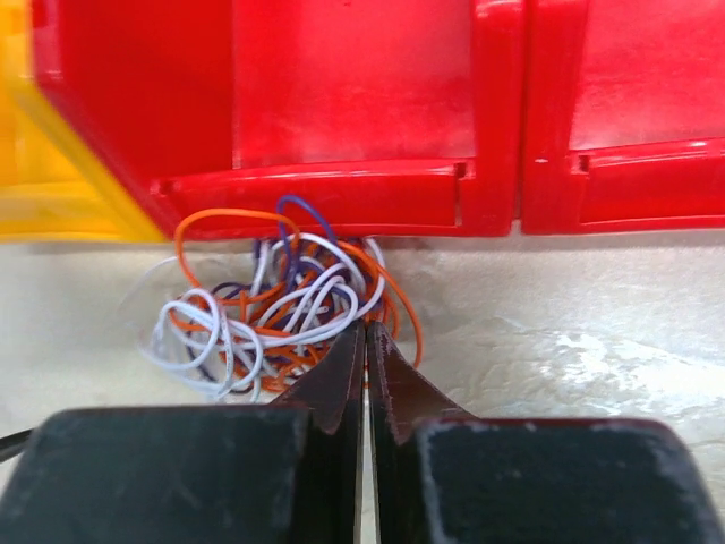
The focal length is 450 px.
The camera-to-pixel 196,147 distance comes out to sixteen centimetres.
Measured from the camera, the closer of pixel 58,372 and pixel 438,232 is pixel 438,232.
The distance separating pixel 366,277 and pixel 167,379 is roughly twelve centimetres.
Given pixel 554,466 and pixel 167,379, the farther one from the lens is pixel 167,379.
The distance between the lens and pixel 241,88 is eighteen centimetres.
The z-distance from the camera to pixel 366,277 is fifteen centimetres.
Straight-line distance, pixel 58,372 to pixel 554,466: twenty-six centimetres.
